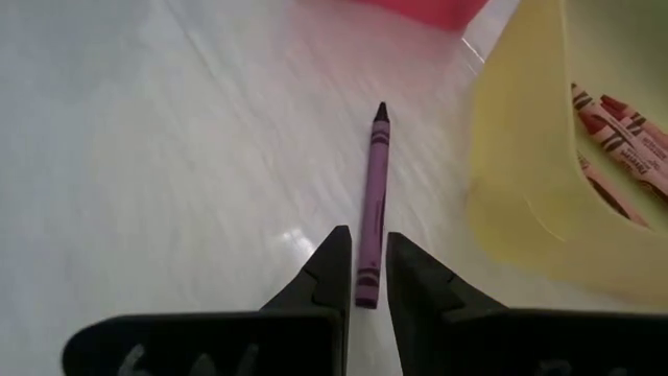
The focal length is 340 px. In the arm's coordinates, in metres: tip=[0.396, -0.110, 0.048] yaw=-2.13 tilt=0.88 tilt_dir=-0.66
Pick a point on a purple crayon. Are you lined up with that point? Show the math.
Purple crayon: pixel (372, 198)
Where the gripper would land if it went straight down: (358, 264)
Gap right in the image: about 0.005 m
Gap up in the image: about 0.027 m
Image right, in the arm's axes = (cos(yaw), sin(yaw)) = (cos(-2.13), sin(-2.13)) = (-0.531, -0.848)
Image up, in the arm's axes = (-sin(yaw), cos(yaw)) = (0.848, -0.531)
Move = gap right * image right + gap up * image up = 0.005 * (-0.531, -0.848) + 0.027 * (0.848, -0.531) = (0.020, -0.019) m
Target = tip + move = (0.396, -0.110) + (0.020, -0.019) = (0.416, -0.129) m
Length of the move = sqrt(0.020^2 + (-0.019)^2) = 0.028 m
Lined up (within 0.02 m)? 0.028 >= 0.02, so no
